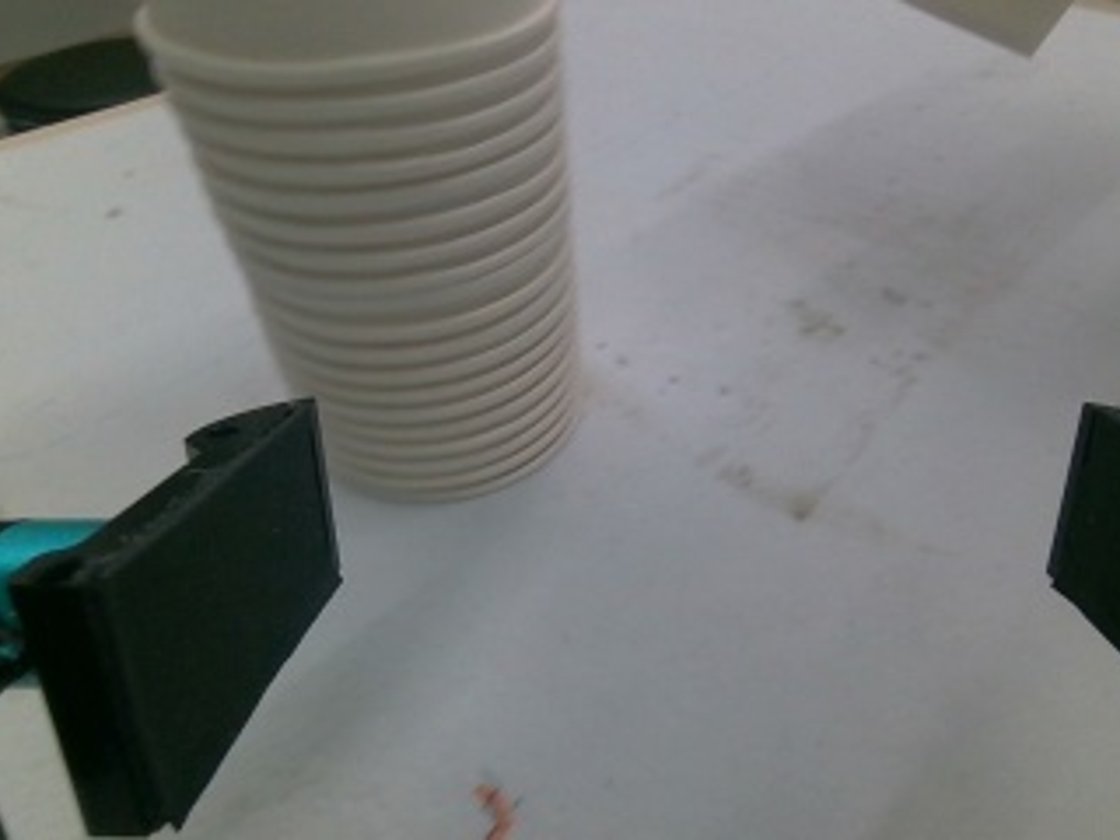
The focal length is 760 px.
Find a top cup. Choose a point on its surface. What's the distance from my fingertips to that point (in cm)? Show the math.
Where the fingertips would meet: pixel (688, 470), depth ≈ 11.4 cm
Top cup: pixel (316, 43), depth ≈ 11.2 cm
Ahead = object depth - fingertip depth = 11.2 - 11.4 = -0.2 cm
Right of the fingertips ≈ -5.5 cm
Down from the fingertips ≈ -6.4 cm
Straight-line distance = √(ahead² + right² + down²) = √((-0.2)² + (-5.5)² + (-6.4)²) = 8.4 cm
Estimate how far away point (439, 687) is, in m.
0.15
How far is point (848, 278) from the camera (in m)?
0.25
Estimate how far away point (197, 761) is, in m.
0.07
